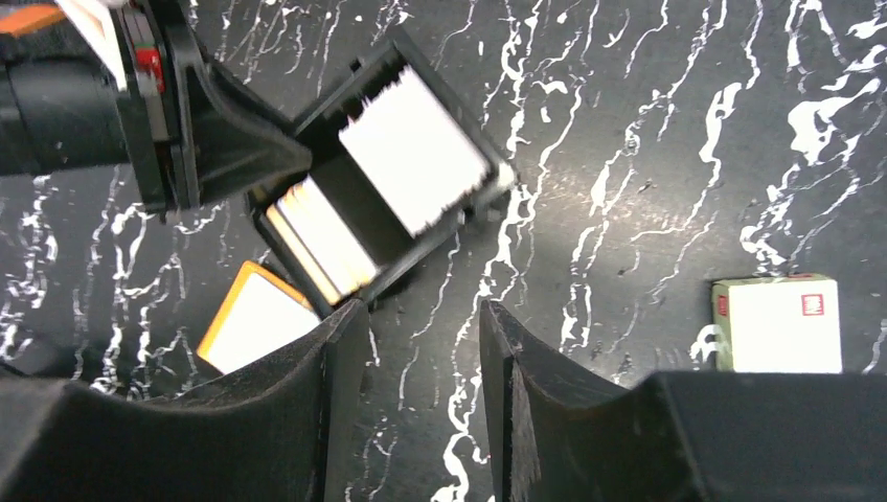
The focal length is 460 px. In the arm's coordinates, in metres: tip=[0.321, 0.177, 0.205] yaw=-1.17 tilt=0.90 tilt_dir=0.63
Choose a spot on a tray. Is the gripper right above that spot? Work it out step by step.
Tray: pixel (368, 201)
Where the gripper would land: (503, 277)
Error right in the picture: about -0.083 m
Error up in the picture: about 0.053 m
Picture right, in the arm's axes = (cos(yaw), sin(yaw)) = (cos(-1.17), sin(-1.17)) = (0.390, -0.921)
Picture up, in the arm's axes = (-sin(yaw), cos(yaw)) = (0.921, 0.390)
Move = error right * picture right + error up * picture up = -0.083 * (0.390, -0.921) + 0.053 * (0.921, 0.390) = (0.016, 0.097) m
Target = tip + move = (0.321, 0.177) + (0.016, 0.097) = (0.337, 0.274) m
Length of the move = sqrt(0.016^2 + 0.097^2) = 0.098 m
Lined up (within 0.02 m)? 0.098 >= 0.02, so no
